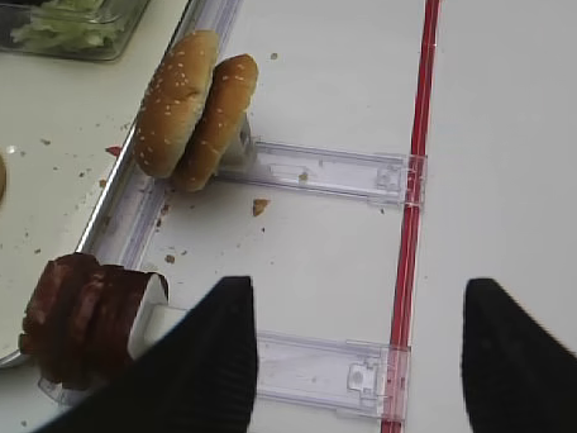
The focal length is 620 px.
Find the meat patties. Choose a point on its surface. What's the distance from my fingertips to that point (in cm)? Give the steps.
Where the fingertips would meet: pixel (359, 326), depth ≈ 11.9 cm
Meat patties: pixel (85, 312), depth ≈ 29.1 cm
Ahead = object depth − fingertip depth = 29.1 − 11.9 = 17.2 cm
Right of the fingertips ≈ -12.9 cm
Down from the fingertips ≈ 4.0 cm
Straight-line distance = √(ahead² + right² + down²) = √(17.2² + (-12.9)² + 4.0²) = 21.9 cm
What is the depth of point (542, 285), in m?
0.37
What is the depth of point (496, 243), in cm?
38.7
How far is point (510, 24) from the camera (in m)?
0.51
